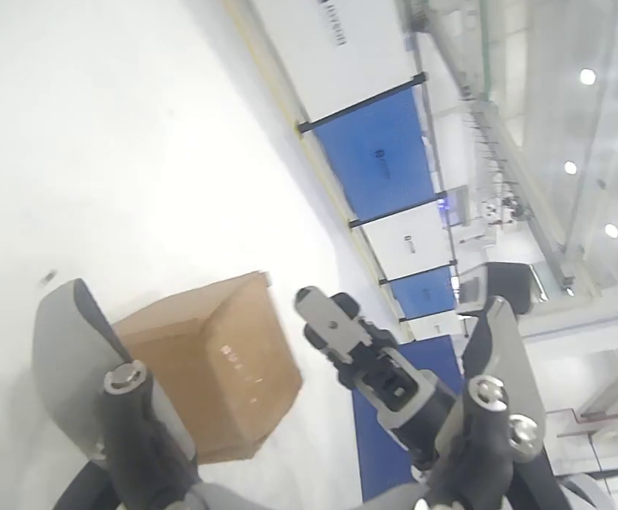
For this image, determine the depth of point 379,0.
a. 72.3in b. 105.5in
b
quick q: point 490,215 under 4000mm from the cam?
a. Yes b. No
b
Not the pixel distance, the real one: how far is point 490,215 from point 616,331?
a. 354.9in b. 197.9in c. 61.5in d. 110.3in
d
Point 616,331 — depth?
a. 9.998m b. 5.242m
b
